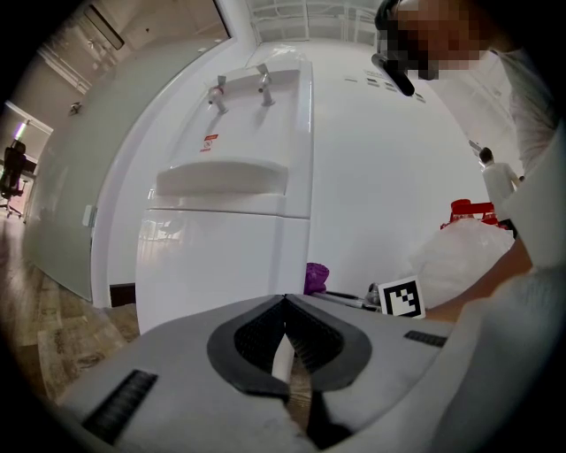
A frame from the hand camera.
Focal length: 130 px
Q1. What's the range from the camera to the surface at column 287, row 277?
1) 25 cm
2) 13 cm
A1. 2)

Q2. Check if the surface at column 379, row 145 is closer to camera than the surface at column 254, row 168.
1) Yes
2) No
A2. 2)

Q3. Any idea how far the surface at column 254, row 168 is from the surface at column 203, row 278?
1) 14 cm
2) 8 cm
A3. 1)

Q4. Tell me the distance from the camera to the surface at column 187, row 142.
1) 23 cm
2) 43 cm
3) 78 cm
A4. 1)

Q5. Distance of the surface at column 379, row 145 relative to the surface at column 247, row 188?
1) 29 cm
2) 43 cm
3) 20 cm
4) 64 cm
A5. 4)

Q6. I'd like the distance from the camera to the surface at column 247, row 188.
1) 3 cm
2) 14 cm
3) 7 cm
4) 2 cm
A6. 2)

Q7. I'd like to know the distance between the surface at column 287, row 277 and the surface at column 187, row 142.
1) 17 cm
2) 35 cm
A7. 2)

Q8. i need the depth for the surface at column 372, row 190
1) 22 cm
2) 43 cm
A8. 2)

